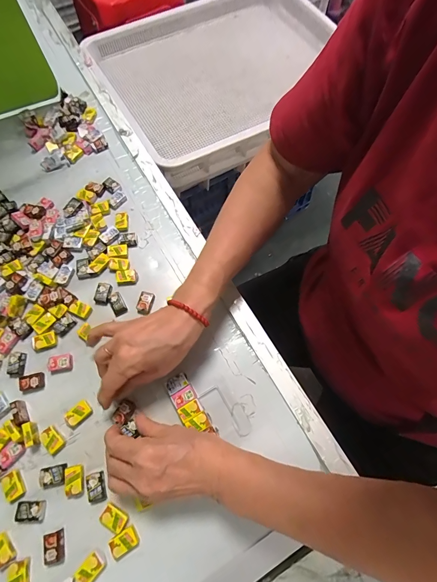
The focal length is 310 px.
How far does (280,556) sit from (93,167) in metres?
0.56

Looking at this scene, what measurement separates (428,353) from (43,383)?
389 mm

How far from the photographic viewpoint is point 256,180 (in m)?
0.34

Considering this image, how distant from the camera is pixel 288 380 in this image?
0.36 metres

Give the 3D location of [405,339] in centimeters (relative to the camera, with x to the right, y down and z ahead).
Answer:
(14.8, 3.9, 24.1)

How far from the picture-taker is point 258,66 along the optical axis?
0.84 m

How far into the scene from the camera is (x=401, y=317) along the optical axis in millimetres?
237

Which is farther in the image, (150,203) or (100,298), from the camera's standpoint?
(150,203)

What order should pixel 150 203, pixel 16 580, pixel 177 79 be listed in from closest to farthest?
pixel 16 580 < pixel 150 203 < pixel 177 79

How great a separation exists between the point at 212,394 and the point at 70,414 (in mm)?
158

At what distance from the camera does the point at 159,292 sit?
39.8 centimetres

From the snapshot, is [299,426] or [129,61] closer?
[299,426]

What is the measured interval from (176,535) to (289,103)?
0.44 m

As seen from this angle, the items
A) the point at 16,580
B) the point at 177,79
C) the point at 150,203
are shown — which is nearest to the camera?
the point at 16,580

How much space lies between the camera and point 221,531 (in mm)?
307

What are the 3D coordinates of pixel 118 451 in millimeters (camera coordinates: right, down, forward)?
(-92, 147, 279)

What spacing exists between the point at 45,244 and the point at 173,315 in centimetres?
23.8

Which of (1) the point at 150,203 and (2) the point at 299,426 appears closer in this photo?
(2) the point at 299,426

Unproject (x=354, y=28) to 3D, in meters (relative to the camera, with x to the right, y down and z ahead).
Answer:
(0.092, -0.178, 0.207)

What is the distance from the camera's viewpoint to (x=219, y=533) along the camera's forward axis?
1.004 ft

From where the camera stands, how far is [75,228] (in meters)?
0.42

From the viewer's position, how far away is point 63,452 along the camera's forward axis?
0.33 m

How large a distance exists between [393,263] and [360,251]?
0.04 metres
